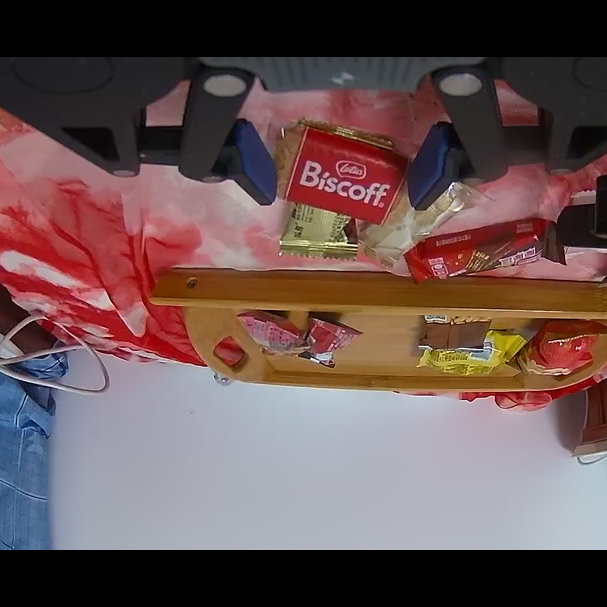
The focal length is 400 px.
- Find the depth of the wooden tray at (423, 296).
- 24.4 cm
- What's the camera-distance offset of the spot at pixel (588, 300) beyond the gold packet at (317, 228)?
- 3.0 cm
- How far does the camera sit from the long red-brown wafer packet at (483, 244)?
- 19.8 cm
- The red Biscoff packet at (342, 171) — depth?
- 15.7 cm
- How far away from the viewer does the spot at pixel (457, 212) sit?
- 19.1 cm
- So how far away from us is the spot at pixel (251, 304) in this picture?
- 25.8 cm
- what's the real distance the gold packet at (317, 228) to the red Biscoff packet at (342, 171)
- 4.4 cm
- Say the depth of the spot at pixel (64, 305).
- 41.0 cm
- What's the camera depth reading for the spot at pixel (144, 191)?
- 20.0 cm
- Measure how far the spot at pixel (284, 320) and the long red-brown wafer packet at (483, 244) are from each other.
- 14.7 cm
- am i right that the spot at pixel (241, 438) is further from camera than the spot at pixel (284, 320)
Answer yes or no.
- Yes
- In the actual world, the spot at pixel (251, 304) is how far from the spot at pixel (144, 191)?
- 9.9 cm
